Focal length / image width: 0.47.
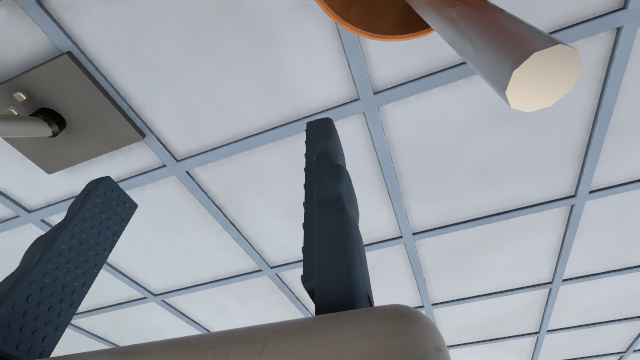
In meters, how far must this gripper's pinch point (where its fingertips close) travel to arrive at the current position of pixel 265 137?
0.22

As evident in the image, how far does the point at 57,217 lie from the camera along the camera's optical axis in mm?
438

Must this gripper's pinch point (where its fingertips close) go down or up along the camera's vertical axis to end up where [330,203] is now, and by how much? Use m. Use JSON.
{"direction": "down", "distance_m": 0.023}

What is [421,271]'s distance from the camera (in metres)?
0.55

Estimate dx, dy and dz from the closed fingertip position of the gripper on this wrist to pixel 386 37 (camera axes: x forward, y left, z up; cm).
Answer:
(2.4, -3.8, 5.7)

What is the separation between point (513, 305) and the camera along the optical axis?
656 millimetres

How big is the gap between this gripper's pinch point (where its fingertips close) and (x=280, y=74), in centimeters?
19.7

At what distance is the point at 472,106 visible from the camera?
1.106 ft

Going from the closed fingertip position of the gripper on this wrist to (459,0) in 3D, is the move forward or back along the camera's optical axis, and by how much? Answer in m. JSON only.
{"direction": "back", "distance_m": 0.061}

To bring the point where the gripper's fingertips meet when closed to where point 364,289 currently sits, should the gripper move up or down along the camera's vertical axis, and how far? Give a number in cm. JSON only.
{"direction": "down", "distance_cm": 4.1}

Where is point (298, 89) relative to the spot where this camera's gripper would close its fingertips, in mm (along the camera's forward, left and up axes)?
(183, 19, 77)

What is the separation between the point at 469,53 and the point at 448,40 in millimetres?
14

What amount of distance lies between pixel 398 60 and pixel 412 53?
14mm

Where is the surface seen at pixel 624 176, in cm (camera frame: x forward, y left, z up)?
(41.3, -40.7, 0.5)

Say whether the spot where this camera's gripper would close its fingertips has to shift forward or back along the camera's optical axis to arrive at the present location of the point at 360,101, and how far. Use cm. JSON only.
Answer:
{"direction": "forward", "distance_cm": 18.7}

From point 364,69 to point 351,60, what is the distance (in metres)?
0.02

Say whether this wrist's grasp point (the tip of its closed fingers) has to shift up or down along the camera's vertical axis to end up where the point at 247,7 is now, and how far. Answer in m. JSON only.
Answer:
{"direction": "up", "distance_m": 0.133}

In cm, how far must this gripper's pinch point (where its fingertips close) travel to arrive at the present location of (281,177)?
26.7

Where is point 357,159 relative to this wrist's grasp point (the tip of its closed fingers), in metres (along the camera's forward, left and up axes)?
(0.246, -0.050, 0.009)

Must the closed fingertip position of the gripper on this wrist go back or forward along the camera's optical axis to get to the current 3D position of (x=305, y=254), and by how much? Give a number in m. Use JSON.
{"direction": "back", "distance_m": 0.057}
